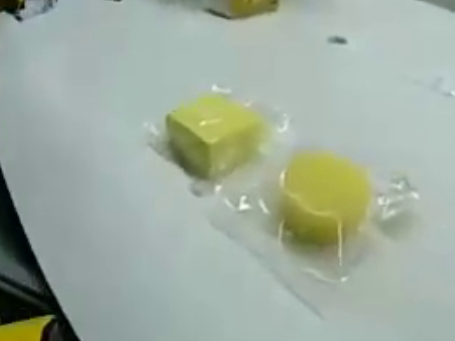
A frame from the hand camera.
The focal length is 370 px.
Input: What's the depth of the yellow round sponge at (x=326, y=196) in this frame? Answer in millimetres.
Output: 297
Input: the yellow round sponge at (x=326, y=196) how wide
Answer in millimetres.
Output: 73
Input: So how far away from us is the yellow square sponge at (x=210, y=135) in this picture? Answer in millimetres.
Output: 352
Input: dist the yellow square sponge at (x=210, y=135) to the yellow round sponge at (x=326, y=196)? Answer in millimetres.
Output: 128
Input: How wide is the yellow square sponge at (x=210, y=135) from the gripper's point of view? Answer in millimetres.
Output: 93
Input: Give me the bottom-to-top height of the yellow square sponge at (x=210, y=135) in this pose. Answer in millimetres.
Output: 41
